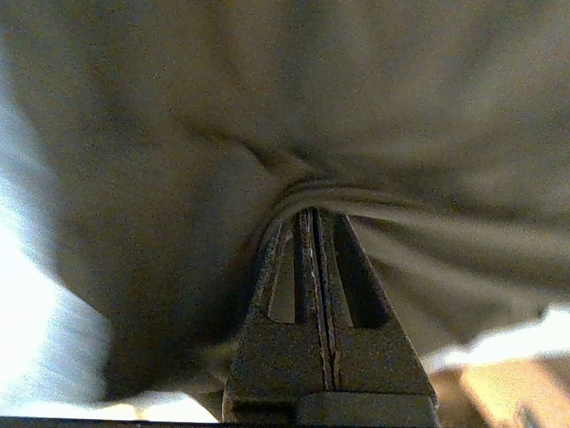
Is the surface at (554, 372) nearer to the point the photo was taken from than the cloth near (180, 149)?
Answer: Nope.
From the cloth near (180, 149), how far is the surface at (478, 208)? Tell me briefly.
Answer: 11 cm
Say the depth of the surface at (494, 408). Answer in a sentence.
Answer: It's 112 cm away.
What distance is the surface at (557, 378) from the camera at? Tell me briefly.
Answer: Estimated at 120 cm.
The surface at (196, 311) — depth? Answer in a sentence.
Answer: Its depth is about 13 cm.
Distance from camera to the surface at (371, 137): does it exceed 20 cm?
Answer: Nope.
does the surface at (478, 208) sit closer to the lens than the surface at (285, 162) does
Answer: Nope.
